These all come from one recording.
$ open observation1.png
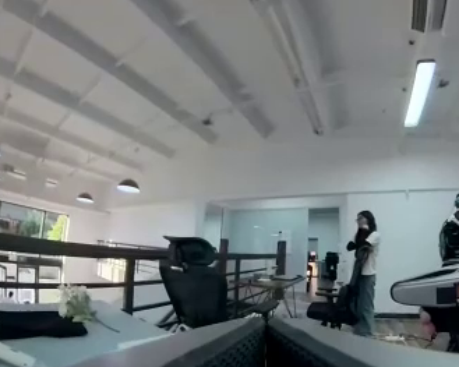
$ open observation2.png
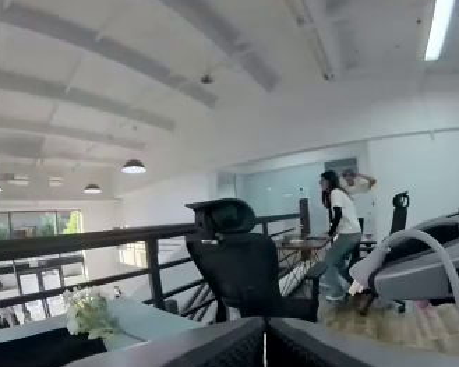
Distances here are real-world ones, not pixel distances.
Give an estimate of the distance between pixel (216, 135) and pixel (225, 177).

Pixel (225, 177) lies at a distance from pixel (216, 135) of about 4.2 ft.

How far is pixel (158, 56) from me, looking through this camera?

In this image, the depth of pixel (158, 56) is roughly 11.5 ft.

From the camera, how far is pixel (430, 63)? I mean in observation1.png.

The camera's distance to pixel (430, 63) comes out to 4.7 ft.

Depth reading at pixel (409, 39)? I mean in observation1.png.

Seen from the camera, pixel (409, 39) lies at a depth of 5.8 ft.

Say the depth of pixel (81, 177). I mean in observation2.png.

Pixel (81, 177) lies at roughly 19.6 ft from the camera.

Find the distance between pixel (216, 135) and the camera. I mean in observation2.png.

Seen from the camera, pixel (216, 135) lies at a depth of 16.3 ft.

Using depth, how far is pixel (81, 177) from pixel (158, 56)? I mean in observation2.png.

The vector from pixel (81, 177) to pixel (158, 56) has a length of 14.8 ft.

